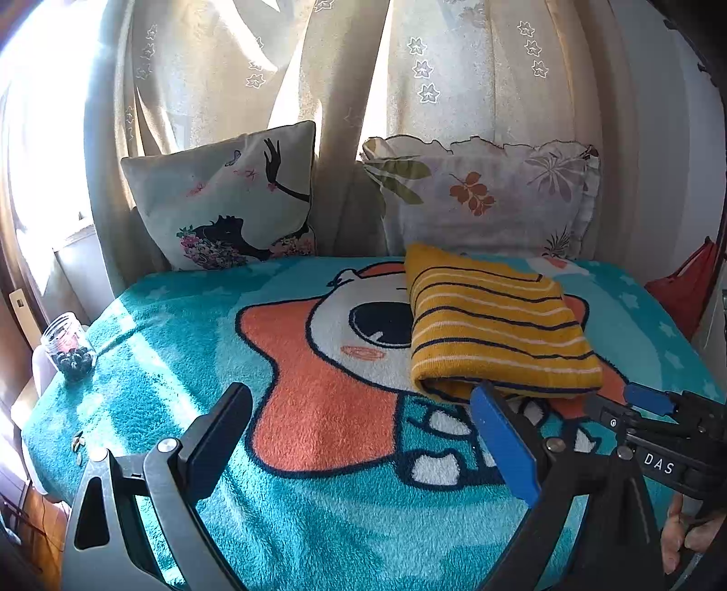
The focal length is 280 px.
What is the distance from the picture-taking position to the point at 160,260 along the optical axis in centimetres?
55.0

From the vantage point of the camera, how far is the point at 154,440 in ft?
0.68

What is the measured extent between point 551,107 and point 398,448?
64.3 centimetres

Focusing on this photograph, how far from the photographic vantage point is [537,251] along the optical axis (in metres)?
0.49

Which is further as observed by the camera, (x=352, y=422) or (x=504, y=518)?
(x=352, y=422)

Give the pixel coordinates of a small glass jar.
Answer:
[68,346]

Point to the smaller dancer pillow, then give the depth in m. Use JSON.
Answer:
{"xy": [227, 196], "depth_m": 0.382}

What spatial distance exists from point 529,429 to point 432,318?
19.2 cm

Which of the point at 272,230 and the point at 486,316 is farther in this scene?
the point at 272,230

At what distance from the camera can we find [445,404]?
249mm

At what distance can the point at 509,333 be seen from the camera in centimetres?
25.7

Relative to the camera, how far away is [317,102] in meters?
0.39

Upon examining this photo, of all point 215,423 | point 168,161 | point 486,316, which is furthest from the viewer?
point 168,161

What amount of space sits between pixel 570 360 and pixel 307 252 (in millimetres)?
474

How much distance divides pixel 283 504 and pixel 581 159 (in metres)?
0.69

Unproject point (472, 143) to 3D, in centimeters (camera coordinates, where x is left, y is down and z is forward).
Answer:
(-20.1, -29.3, 41.8)

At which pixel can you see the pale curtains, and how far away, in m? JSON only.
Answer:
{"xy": [454, 91], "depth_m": 0.377}

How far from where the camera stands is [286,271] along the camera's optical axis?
1.601 ft

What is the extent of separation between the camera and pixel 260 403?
0.845 ft

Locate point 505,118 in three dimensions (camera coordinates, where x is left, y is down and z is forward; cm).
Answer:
(-27.9, -36.1, 39.7)
